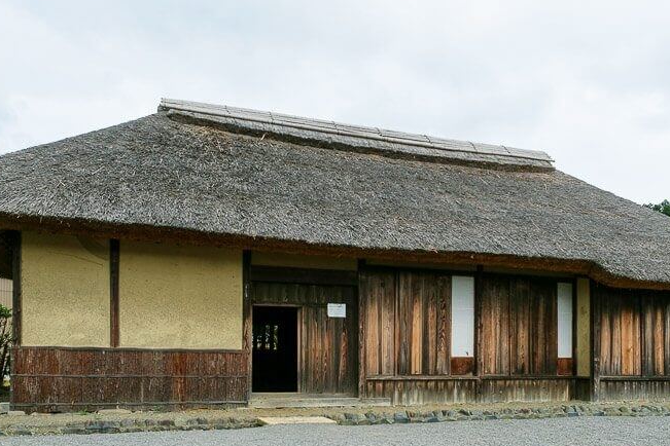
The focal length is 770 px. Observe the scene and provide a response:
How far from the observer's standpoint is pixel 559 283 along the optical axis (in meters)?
13.5

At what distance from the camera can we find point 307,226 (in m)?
10.9

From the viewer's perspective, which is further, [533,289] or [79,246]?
[533,289]

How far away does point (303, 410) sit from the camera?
11.3m

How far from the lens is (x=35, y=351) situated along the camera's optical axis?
1011 cm

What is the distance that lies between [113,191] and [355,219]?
11.4 ft

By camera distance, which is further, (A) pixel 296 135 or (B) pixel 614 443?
(A) pixel 296 135

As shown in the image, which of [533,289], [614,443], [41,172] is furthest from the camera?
[533,289]

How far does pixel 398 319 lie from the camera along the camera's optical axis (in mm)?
12275

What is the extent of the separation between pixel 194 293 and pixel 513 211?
590cm

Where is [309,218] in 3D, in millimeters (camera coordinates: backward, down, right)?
(-11096, -67, -369)

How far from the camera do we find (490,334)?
12.9m

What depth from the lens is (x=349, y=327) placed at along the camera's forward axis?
12.2 m

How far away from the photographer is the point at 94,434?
8.69m

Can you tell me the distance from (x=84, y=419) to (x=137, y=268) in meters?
2.25

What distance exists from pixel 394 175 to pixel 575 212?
3554 mm

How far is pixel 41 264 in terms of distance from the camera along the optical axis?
404 inches

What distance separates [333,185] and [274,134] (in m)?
2.18

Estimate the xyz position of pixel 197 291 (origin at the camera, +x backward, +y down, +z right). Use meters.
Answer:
(-10.92, 0.97, -1.95)

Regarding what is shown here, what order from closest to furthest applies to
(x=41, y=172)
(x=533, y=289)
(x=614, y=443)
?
(x=614, y=443) < (x=41, y=172) < (x=533, y=289)

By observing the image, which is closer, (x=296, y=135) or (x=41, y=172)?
(x=41, y=172)

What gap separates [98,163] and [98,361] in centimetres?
273

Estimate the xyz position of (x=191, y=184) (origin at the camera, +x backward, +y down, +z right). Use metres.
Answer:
(-11.05, -0.55, -2.04)
